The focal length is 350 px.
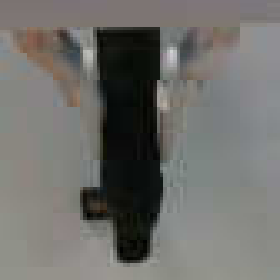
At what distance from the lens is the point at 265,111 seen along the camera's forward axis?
0.372m

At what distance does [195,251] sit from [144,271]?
0.173 ft

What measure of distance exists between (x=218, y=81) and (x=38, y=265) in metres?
0.253

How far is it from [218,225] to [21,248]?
0.190 m

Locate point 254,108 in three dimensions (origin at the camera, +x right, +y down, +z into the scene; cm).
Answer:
(11.7, -3.4, 37.1)

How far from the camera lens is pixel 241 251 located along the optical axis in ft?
1.161

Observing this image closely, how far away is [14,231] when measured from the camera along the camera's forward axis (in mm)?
329

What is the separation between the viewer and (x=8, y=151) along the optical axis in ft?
1.100

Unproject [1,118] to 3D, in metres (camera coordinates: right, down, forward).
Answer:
(-0.136, -0.021, 0.338)

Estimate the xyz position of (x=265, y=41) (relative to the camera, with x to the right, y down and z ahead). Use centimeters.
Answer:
(13.1, -10.7, 38.2)

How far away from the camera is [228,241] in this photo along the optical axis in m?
0.353

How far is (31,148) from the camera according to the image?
33.9 cm

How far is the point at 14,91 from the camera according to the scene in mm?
343

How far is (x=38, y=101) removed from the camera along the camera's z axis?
1.132 ft

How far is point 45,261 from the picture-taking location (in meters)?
0.329

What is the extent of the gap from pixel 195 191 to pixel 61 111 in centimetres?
15.5

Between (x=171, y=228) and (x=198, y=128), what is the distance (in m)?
0.104

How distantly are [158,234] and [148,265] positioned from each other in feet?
0.098
